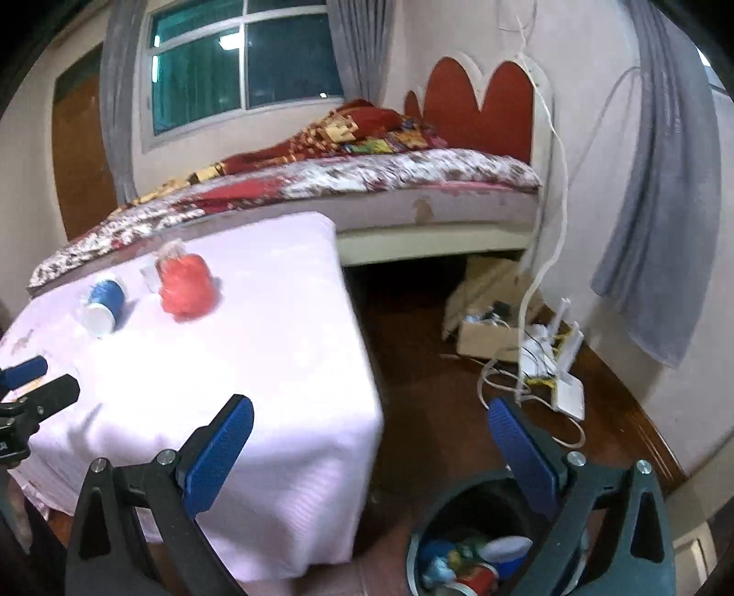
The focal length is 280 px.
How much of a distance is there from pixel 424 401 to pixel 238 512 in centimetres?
57.4

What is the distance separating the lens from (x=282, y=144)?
4.766 ft

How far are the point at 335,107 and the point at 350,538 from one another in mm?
2331

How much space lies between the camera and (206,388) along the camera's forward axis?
201mm

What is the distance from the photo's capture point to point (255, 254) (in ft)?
1.413

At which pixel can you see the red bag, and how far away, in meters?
(186, 287), 0.275 meters

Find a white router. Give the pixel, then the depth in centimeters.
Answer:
(567, 394), 61.5 centimeters

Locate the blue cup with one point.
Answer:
(103, 305)

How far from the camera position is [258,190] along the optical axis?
61.5 centimetres

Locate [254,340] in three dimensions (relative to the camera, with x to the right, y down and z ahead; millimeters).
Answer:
(-108, 24, 248)

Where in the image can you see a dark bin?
(464,546)

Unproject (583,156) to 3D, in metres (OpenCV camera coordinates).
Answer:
(0.650, -0.487, 0.566)

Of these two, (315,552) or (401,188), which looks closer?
(315,552)

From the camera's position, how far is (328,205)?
65.3 centimetres

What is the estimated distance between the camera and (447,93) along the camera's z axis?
1.085 metres

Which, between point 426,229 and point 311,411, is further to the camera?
point 426,229

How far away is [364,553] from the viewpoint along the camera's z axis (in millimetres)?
400

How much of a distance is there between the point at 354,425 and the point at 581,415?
29.07 inches

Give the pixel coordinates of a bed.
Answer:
[367, 184]

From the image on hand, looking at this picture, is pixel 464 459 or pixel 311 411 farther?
pixel 464 459

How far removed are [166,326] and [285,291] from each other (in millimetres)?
162

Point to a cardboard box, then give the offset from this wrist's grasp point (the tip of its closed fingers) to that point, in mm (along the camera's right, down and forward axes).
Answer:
(486,335), offset (342, 21, 648)

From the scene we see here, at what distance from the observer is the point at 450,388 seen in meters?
0.741
